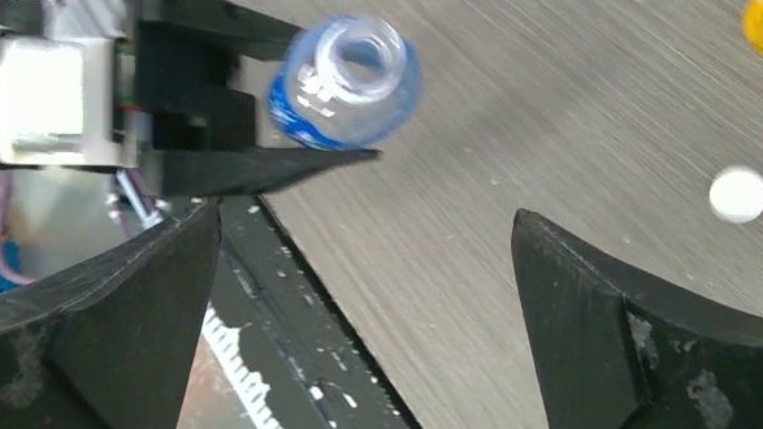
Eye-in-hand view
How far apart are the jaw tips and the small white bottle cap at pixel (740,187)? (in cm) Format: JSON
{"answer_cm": 32.2}
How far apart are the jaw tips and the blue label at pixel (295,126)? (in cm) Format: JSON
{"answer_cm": 10.8}
